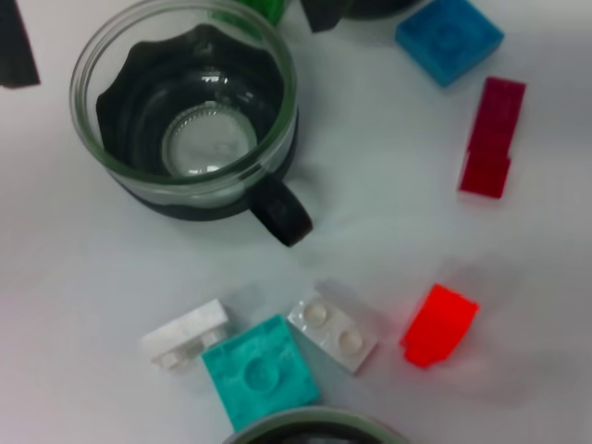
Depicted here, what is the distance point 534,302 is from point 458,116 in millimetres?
82

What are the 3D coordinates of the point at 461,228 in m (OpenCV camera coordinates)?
(0.063, 0.001, 0.221)

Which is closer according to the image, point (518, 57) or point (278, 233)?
point (278, 233)

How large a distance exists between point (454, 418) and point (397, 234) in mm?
70

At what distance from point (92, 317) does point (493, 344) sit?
150 mm

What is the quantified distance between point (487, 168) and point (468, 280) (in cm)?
4.4

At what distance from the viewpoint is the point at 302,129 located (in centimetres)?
23.7

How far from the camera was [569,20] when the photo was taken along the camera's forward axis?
0.814ft

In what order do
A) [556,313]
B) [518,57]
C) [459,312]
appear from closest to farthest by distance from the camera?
[459,312] → [556,313] → [518,57]

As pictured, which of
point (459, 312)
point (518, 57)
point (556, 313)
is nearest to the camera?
point (459, 312)

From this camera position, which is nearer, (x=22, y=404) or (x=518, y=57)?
(x=22, y=404)

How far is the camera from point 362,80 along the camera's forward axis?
0.24m

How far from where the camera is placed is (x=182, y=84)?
0.23 m

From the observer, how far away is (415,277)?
0.22 meters

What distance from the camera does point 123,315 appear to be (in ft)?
0.70

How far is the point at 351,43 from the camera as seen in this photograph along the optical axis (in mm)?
249

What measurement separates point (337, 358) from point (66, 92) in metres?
0.16

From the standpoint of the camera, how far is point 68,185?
0.761 feet

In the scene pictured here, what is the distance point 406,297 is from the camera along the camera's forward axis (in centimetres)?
21.4

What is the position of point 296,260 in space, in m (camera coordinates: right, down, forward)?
(-0.002, 0.014, 0.219)

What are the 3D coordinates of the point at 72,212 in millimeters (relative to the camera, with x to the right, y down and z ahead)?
(-93, -5, 228)

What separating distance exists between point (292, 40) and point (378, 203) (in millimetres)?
85
